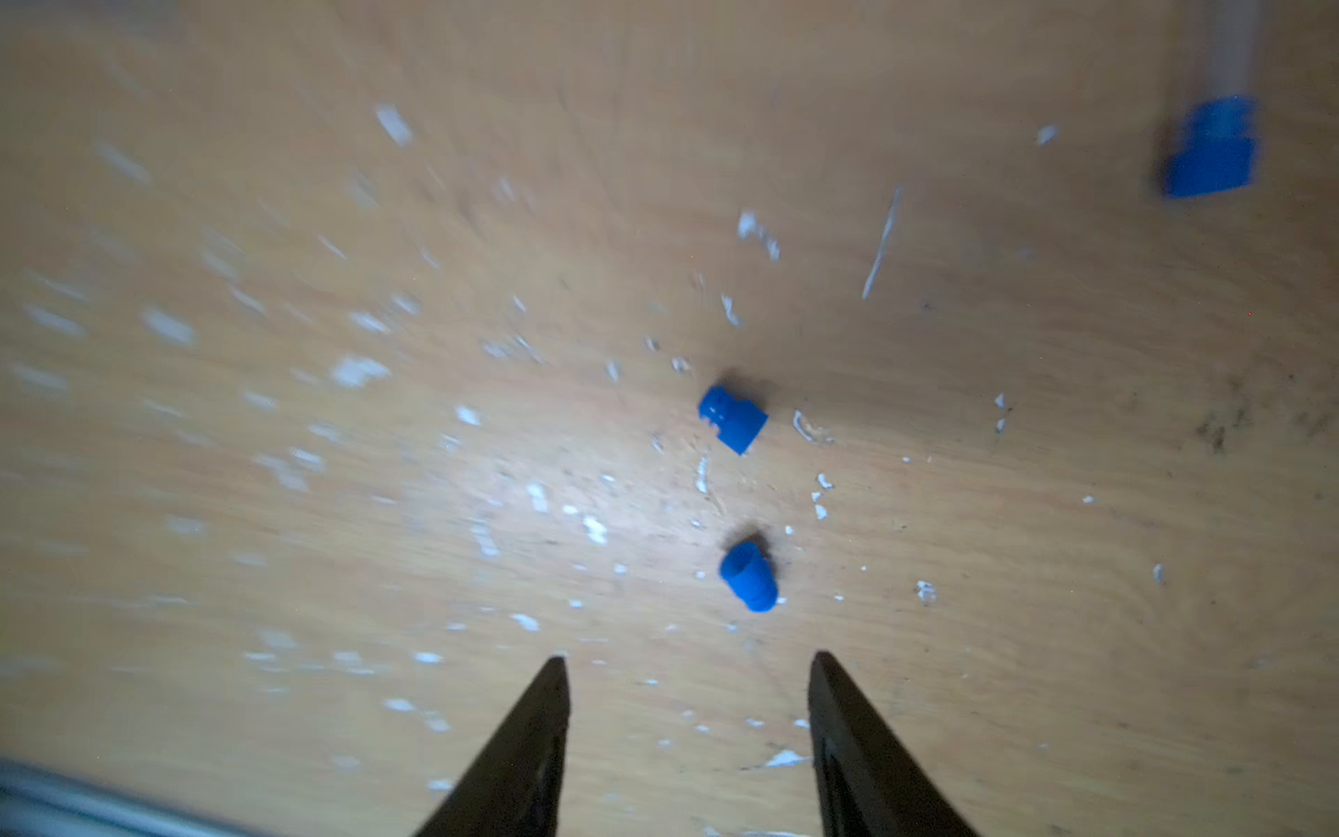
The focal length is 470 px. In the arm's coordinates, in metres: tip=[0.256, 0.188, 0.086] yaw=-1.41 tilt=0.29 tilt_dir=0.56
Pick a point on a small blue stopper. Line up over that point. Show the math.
Small blue stopper: pixel (736, 416)
Spot straight below the gripper: (704, 522)
Error right in the picture ≈ 0.010 m
Error up in the picture ≈ 0.038 m
Picture right, in the arm's axes = (cos(yaw), sin(yaw)) = (cos(-1.41), sin(-1.41)) = (0.160, -0.987)
Picture up, in the arm's axes = (-sin(yaw), cos(yaw)) = (0.987, 0.160)
Move = error right × picture right + error up × picture up = 0.010 × (0.160, -0.987) + 0.038 × (0.987, 0.160) = (0.039, -0.004) m
Goal = tip + move = (0.256, 0.188) + (0.039, -0.004) = (0.295, 0.184) m
Distance to move = √(0.039² + (-0.004)²) = 0.039 m
Already lined up (within 0.02 m)? 0.039 ≥ 0.02, so no
